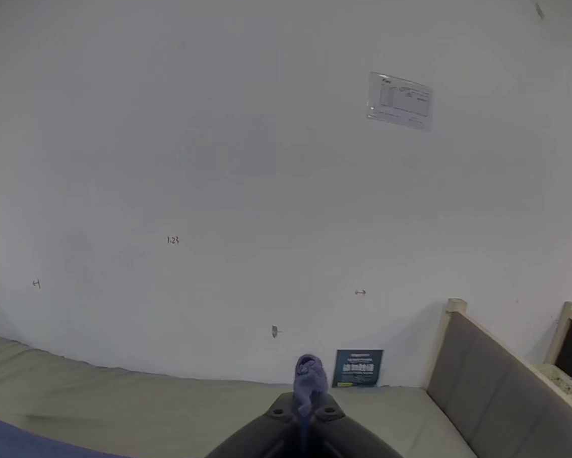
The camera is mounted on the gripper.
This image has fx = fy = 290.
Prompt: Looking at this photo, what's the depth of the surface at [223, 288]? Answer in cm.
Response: about 87.9 centimeters

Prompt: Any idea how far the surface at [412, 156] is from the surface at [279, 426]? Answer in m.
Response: about 0.916 meters

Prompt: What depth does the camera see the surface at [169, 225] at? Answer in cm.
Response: about 85.2 centimeters

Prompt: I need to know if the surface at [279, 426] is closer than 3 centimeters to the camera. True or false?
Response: false

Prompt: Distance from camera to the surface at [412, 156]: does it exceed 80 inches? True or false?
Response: false

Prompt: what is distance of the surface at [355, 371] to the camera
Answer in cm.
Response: about 91.5 centimeters

